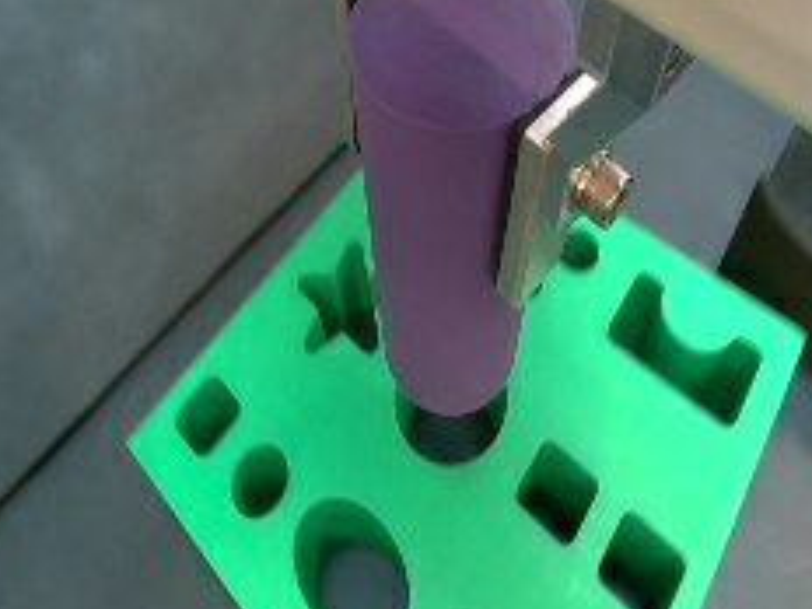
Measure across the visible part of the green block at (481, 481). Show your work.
Actual span ≈ 24.0 cm
Edge pixels: (195, 368), (712, 574)
Span in pixels = sqrt((712 - 195)^2 + (574 - 368)^2) = 557 px
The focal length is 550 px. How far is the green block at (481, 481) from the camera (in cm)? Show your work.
Distance from the camera = focal length * actual span / span in pixels = 550 * 24.0 / 557 = 23.7 cm
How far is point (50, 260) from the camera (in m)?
0.312
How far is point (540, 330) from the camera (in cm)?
26.6
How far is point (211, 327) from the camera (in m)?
0.347
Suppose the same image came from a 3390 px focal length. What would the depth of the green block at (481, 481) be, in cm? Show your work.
Distance from the camera = focal length * actual span / span in pixels = 3390 * 24.0 / 557 = 146.1 cm
